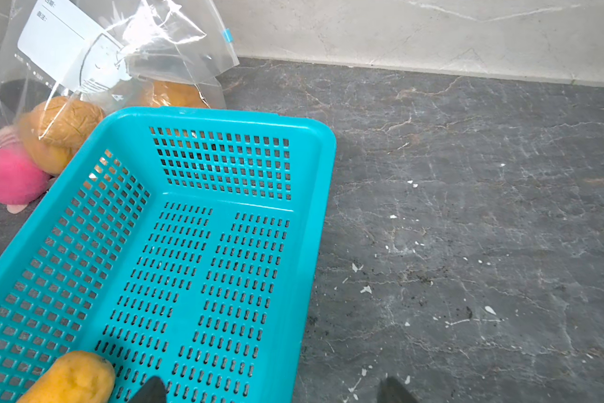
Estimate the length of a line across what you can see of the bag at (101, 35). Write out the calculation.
Actual span ≈ 25.7 cm
Opposite edges: (5, 35), (229, 35)
Apparent span = 229 - 5 = 224 px
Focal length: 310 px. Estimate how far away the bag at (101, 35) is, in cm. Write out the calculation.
Depth = focal length · actual span / apparent span = 310 · 25.7 / 224 = 35.6 cm
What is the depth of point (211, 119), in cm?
32.2
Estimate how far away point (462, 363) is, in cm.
27.1
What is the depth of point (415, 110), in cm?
44.1
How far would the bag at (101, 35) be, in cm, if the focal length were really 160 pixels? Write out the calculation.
Depth = focal length · actual span / apparent span = 160 · 25.7 / 224 = 18.4 cm
